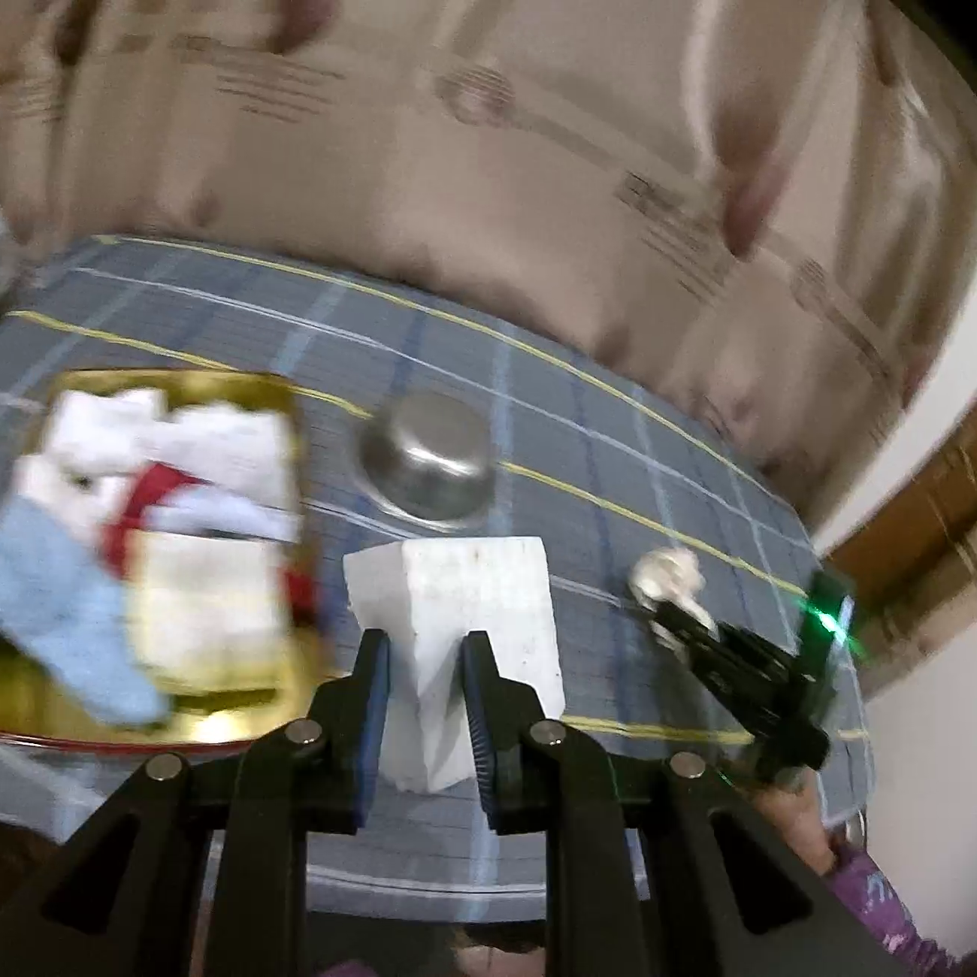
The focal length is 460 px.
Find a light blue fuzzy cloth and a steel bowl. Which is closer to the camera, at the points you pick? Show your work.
Light blue fuzzy cloth: at (45, 591), depth ≈ 15.1 cm
Steel bowl: at (424, 452), depth ≈ 31.8 cm
Compare the depths: 15.1 < 31.8
Closer to the camera: light blue fuzzy cloth
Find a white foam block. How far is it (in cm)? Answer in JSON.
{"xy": [429, 591], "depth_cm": 12.6}
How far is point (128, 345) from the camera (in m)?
0.334
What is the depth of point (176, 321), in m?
0.372
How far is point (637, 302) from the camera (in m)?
0.505
